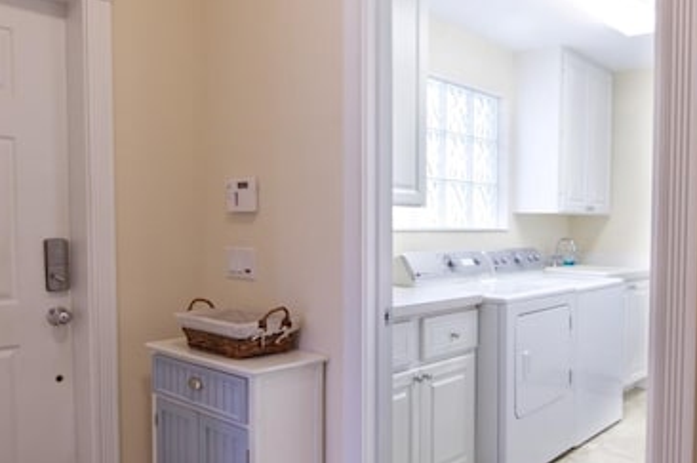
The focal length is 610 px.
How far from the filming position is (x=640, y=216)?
15.5ft

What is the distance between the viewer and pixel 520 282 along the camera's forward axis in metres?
3.57

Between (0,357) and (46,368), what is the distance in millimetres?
163

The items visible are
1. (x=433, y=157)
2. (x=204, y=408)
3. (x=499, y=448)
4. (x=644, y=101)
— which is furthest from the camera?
(x=644, y=101)

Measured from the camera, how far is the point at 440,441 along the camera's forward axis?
101 inches

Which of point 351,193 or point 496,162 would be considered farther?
point 496,162

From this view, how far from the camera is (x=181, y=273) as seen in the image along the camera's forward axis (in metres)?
2.38

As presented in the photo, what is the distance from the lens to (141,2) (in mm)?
2277

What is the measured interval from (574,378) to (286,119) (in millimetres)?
2108

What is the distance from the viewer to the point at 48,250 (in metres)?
2.07

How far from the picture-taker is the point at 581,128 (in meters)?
4.39

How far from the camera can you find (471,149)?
13.3 ft

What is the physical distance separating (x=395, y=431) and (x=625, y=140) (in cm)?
343

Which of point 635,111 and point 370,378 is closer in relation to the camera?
point 370,378

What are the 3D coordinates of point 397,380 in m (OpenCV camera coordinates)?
(0.18, 0.57, 2.33)

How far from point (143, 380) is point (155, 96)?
3.54 feet

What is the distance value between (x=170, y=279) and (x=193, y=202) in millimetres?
322

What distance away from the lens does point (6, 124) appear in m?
1.99

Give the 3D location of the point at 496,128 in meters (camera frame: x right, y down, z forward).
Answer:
(0.97, -0.68, 4.27)

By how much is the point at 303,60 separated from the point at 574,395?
2277mm

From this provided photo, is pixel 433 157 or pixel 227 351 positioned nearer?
pixel 227 351

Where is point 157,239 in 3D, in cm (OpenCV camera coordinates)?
(-74, 3, 230)

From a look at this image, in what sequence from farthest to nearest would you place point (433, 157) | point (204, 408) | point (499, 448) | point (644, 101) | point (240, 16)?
point (644, 101) > point (433, 157) > point (499, 448) > point (240, 16) > point (204, 408)
